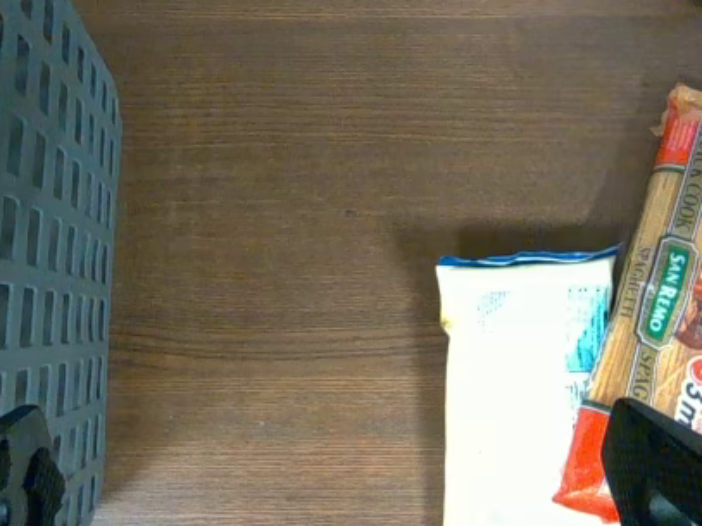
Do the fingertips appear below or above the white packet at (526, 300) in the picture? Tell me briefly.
In the picture, the fingertips are below the white packet at (526, 300).
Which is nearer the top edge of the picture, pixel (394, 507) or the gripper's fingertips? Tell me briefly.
The gripper's fingertips are nearer the top of the picture than pixel (394, 507).
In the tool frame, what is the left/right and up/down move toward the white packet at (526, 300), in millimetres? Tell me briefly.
Move 133 mm right and 137 mm down.
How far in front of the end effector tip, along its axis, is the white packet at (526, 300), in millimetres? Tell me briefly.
Around 255 mm forward.
